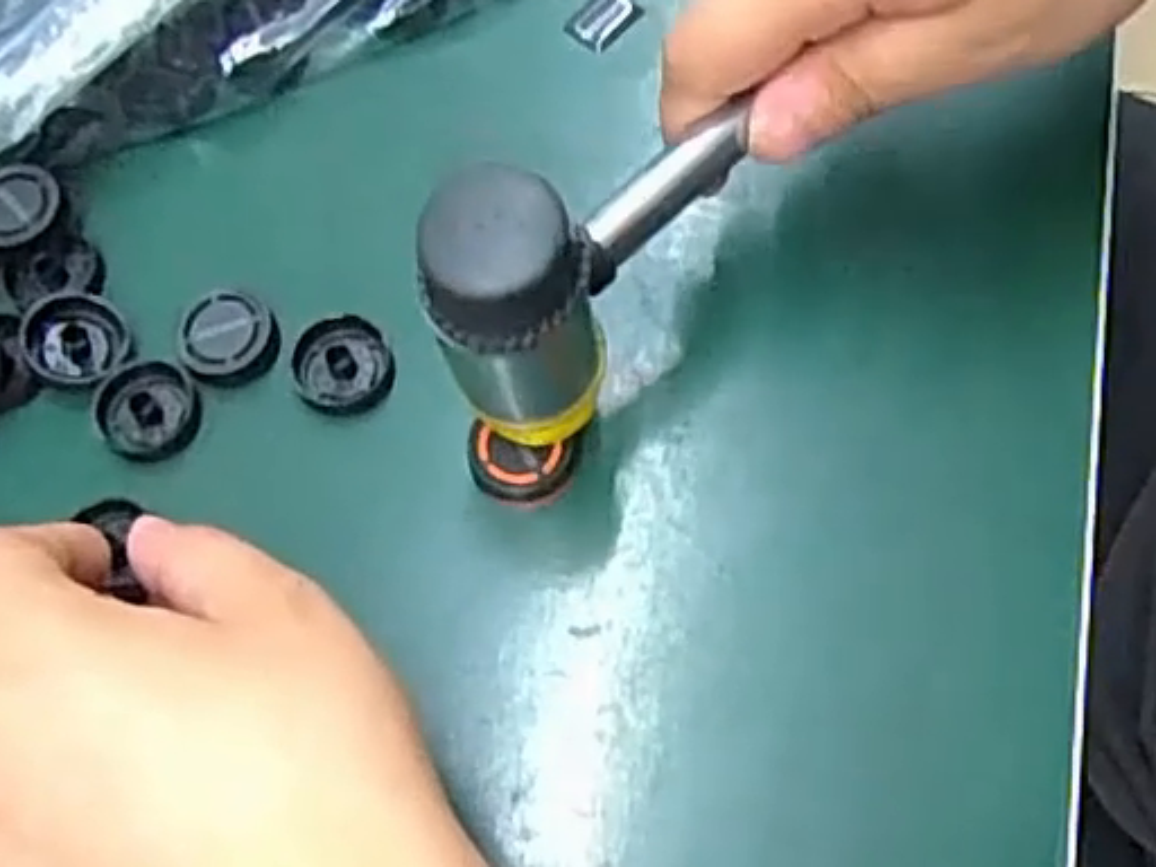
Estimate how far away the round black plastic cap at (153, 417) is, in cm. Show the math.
Opposite edges: (91, 410), (202, 410)
Physical span ≈ 2.8 cm
Span in the image = 202 - 91 = 111 px
Focal length ≈ 1370 px
Distance from the camera = focal length × physical span / span in the image = 1370 × 2.8 / 111 = 34.6 cm
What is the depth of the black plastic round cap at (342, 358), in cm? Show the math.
Opposite edges: (290, 365), (395, 365)
Physical span ≈ 2.7 cm
Span in the image = 395 - 290 = 105 px
Distance from the camera = focal length × physical span / span in the image = 1370 × 2.7 / 105 = 35.2 cm
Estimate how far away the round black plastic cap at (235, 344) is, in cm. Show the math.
Opposite edges: (177, 338), (280, 338)
Physical span ≈ 2.7 cm
Span in the image = 280 - 177 = 103 px
Distance from the camera = focal length × physical span / span in the image = 1370 × 2.7 / 103 = 35.9 cm
